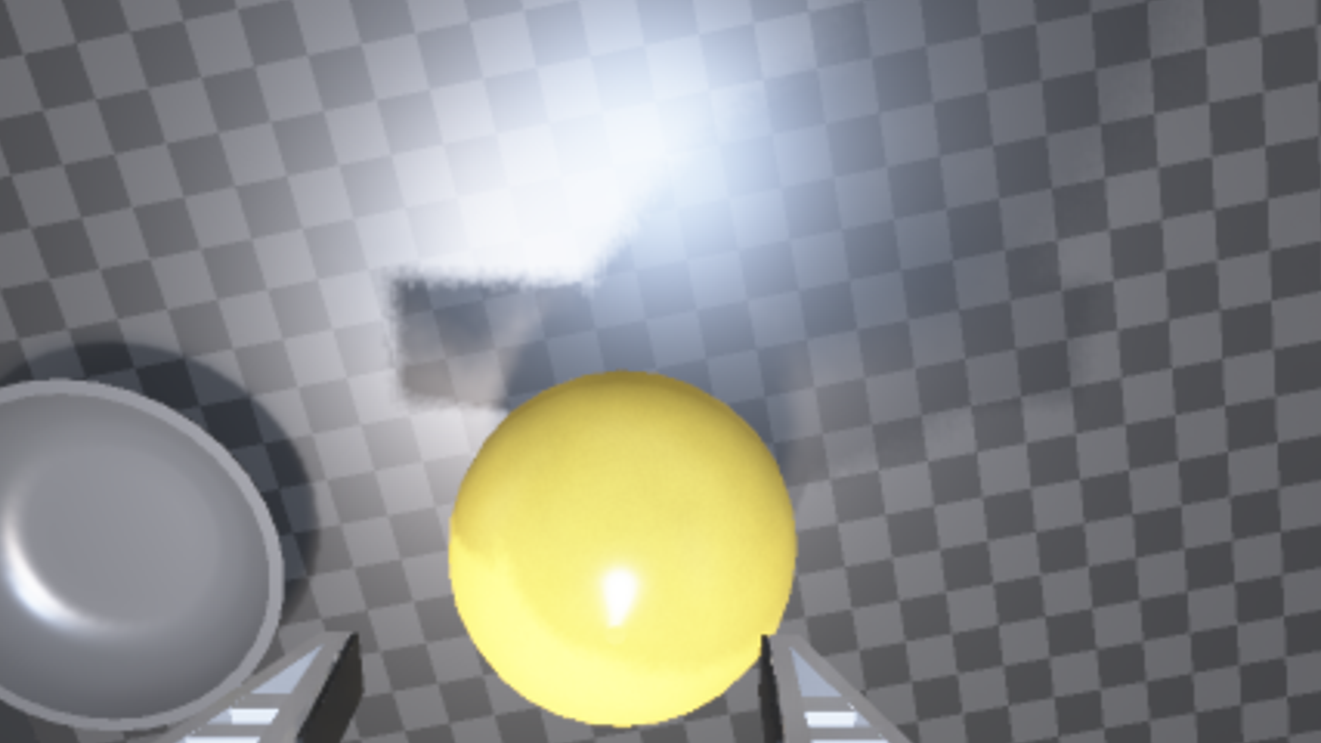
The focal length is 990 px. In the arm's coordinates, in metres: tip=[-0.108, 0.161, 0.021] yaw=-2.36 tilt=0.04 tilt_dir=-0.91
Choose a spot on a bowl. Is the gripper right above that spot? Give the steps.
Bowl: at (88, 555)
Where the gripper would land: (572, 597)
Error right in the picture ≈ -0.115 m
Error up in the picture ≈ -0.025 m, after correcting for the viewing angle (in raw pixels, the point is above the landing spot)
Picture right, in the arm's axes = (cos(yaw), sin(yaw)) = (cos(-2.36), sin(-2.36)) = (-0.710, -0.704)
Picture up, in the arm's axes = (-sin(yaw), cos(yaw)) = (0.704, -0.710)
Move = error right × picture right + error up × picture up = -0.115 × (-0.710, -0.704) + (-0.025) × (0.704, -0.710) = (0.064, 0.099) m
Goal = tip + move = (-0.108, 0.161) + (0.064, 0.099) = (-0.044, 0.260) m
Length of the move = √(0.064² + 0.099²) = 0.118 m
Lined up (within 0.02 m)? 0.118 ≥ 0.02, so no
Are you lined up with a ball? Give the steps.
Ball: at (623, 549)
Where the gripper would land: (572, 597)
Error right in the picture ≈ 0.008 m
Error up in the picture ≈ 0.007 m
Picture right, in the arm's axes = (cos(yaw), sin(yaw)) = (cos(-2.36), sin(-2.36)) = (-0.710, -0.704)
Picture up, in the arm's axes = (-sin(yaw), cos(yaw)) = (0.704, -0.710)
Move = error right × picture right + error up × picture up = 0.008 × (-0.710, -0.704) + 0.007 × (0.704, -0.710) = (-0.001, -0.011) m
Goal = tip + move = (-0.108, 0.161) + (-0.001, -0.011) = (-0.109, 0.150) m
Length of the move = √((-0.001)² + (-0.011)²) = 0.011 m
Lined up (within 0.02 m)? 0.011 < 0.02, so yes
